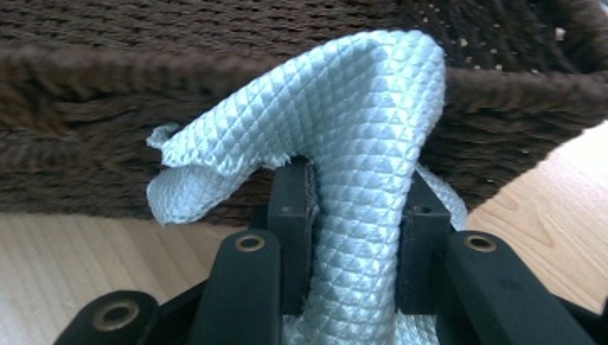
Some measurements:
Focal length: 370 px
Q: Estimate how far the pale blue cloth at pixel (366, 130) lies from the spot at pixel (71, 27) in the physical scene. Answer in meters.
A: 0.250
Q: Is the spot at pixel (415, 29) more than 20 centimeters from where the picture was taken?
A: Yep.
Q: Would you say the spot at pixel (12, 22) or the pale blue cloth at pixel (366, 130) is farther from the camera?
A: spot at pixel (12, 22)
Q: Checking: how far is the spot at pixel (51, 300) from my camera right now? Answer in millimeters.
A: 170
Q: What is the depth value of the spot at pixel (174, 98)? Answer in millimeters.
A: 94
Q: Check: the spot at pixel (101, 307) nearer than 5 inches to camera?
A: Yep.
